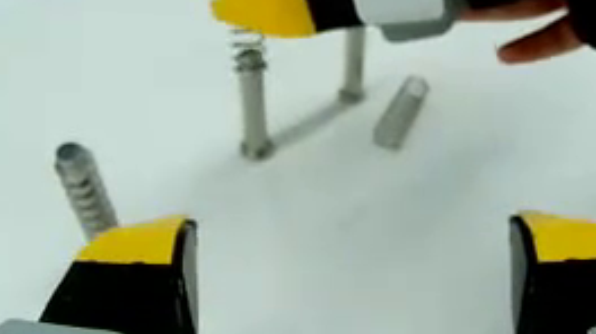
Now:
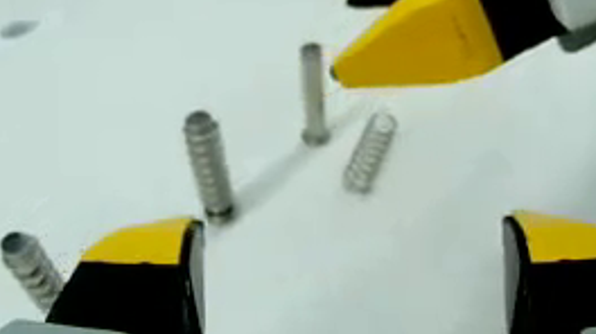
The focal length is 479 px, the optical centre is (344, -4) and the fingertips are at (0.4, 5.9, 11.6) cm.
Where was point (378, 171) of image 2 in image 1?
[409, 130]
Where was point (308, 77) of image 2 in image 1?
[350, 39]
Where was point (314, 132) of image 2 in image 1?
[351, 90]
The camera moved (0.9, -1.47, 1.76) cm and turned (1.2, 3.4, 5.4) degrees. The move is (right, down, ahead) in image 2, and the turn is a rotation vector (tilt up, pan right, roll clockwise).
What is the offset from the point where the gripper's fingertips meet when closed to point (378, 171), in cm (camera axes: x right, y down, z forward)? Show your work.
In image 1: (409, 130)
Lens distortion: too large to triangulate
Depth by eye ≈ 23.1 cm
Right of the camera ≈ 1.7 cm
Down from the camera ≈ 8.9 cm
Offset = (right, down, depth) - fingertips = (1.7, 8.9, 23.1) - (0.4, 5.9, 11.6) = (1.3, 3.0, 11.5) cm
Between the fingers? no
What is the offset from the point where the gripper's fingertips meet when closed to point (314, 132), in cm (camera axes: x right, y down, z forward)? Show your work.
In image 1: (351, 90)
Lens distortion: too large to triangulate
Depth by eye ≈ 25.1 cm
Right of the camera ≈ -1.6 cm
Down from the camera ≈ 7.3 cm
Offset = (right, down, depth) - fingertips = (-1.6, 7.3, 25.1) - (0.4, 5.9, 11.6) = (-2.0, 1.4, 13.5) cm
Between the fingers? no
